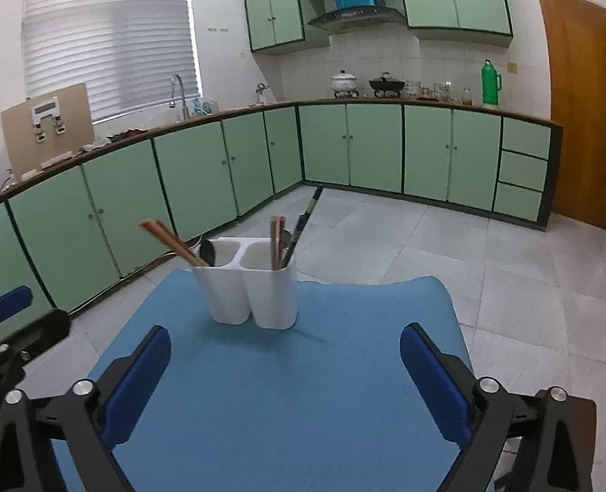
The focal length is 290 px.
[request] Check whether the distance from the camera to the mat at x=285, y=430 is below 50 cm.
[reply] yes
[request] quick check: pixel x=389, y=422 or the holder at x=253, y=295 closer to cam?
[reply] Pixel x=389, y=422 is closer to the camera.
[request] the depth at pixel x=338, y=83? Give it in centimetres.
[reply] It's 217 cm away.
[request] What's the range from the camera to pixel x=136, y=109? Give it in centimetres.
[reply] Maybe 166 cm.
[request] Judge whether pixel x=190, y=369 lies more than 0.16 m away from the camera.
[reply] yes
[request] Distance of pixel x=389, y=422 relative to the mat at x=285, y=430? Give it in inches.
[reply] Close to 5 in.
